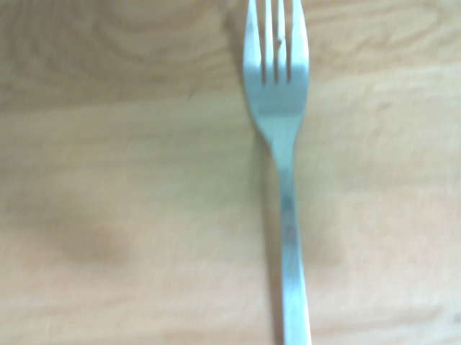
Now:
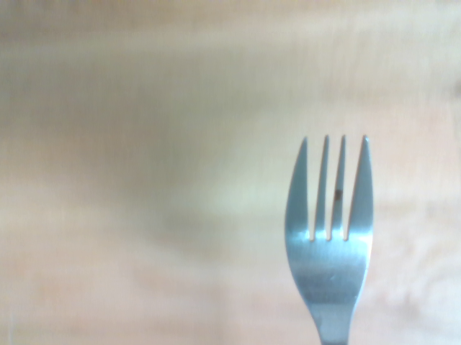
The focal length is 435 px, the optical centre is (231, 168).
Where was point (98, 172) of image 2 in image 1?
[86, 274]
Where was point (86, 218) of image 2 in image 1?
[74, 326]
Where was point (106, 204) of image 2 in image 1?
[96, 311]
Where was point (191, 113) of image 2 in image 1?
[188, 206]
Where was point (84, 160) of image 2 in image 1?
[70, 261]
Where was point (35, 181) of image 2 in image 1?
[16, 286]
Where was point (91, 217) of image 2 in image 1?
[80, 325]
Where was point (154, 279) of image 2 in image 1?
out of view
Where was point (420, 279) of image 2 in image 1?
out of view
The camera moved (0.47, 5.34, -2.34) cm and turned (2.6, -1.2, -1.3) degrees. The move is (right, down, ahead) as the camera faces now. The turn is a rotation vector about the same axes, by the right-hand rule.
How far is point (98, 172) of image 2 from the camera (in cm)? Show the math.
Match in image 1: (86, 274)
Lens distortion: small
Corrected for the turn = (86, 274) rotated by (-2.6, 1.2, 1.3) degrees = (92, 291)
Disparity in y = 291 - 172 = 119 px
Pixels from centre = 291 - 168 = 123 px
Depth = (focal length * move down - pixels from centre * move ahead) / disparity = (435 * 5.34 - 123 * (-2.34)) / 119 = (2322.9 - (-287.82)) / 119 = 2610.72 / 119 = 21.9 cm
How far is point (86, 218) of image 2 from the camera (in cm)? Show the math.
Match in image 1: (74, 326)
Lens distortion: small
Corrected for the turn = (74, 326) rotated by (-2.6, 1.2, 1.3) degrees = (78, 344)
Disparity in y = 344 - 218 = 126 px
Pixels from centre = 344 - 168 = 176 px
Depth = (focal length * move down - pixels from centre * move ahead) / disparity = (435 * 5.34 - 176 * (-2.34)) / 126 = (2322.9 - (-411.84)) / 126 = 2734.74 / 126 = 21.7 cm
